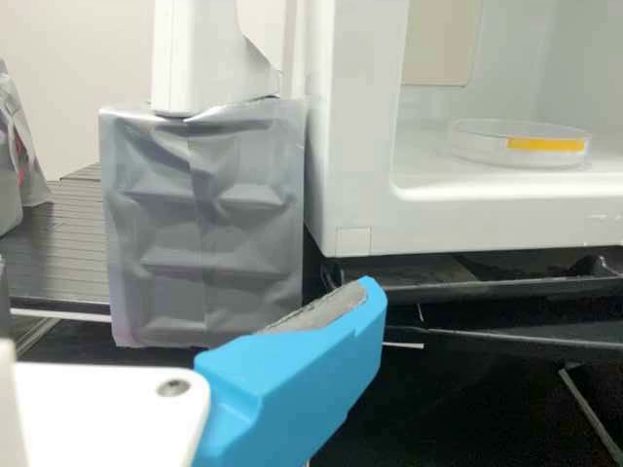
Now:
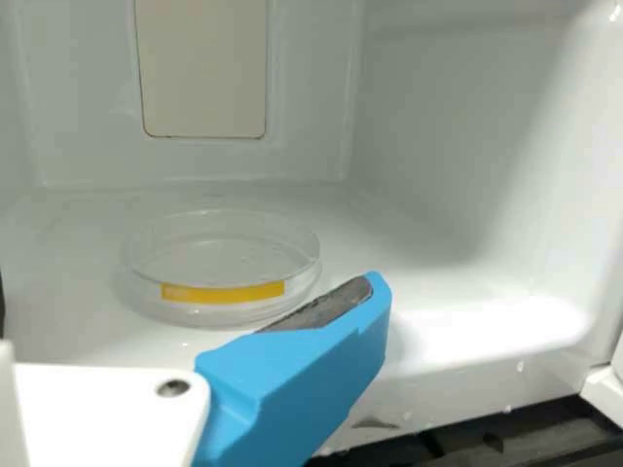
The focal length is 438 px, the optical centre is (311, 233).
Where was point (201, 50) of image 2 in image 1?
[433, 15]
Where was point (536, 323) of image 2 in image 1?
out of view
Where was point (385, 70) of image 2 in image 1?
[583, 25]
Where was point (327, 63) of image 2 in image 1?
[528, 23]
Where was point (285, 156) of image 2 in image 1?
[485, 99]
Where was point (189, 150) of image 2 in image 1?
[412, 95]
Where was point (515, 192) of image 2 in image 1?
out of view
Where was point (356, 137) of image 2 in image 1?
[545, 83]
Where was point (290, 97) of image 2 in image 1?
[495, 51]
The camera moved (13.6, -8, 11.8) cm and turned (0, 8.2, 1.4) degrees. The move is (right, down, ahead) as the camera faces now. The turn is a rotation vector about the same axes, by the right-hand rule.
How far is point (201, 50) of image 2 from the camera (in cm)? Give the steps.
Match in image 1: (433, 15)
Lens distortion: small
With the camera's turn undone = (433, 15) rotated by (0, -8.2, -1.4) degrees = (362, 19)
Parallax in x = 362 - 201 = 161 px
Pixels from centre = 362 - 311 = 51 px
Depth = (focal length * move right - pixels from centre * move ahead) / parallax = (438 * 13.6 - 51 * 11.8) / 161 = (5956.8 - 601.8) / 161 = 5355 / 161 = 33.3 cm
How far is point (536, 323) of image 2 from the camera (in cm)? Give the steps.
Match in image 1: out of view, so can't triangulate
Depth by eye ~ 19.1 cm
